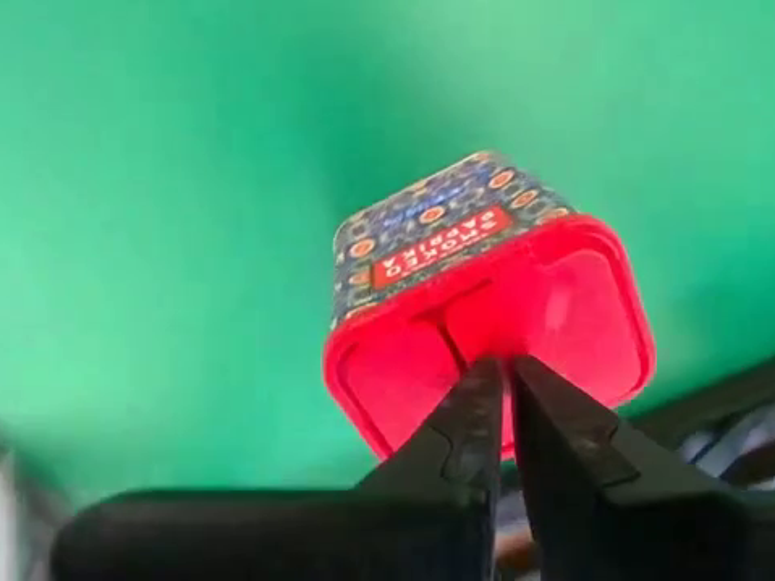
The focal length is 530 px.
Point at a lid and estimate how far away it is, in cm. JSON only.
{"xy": [536, 298], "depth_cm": 10.4}
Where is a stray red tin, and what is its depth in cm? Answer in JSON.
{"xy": [486, 274], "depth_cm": 10.1}
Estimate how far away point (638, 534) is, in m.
0.055
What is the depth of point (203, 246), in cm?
17.3
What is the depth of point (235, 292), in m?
0.181
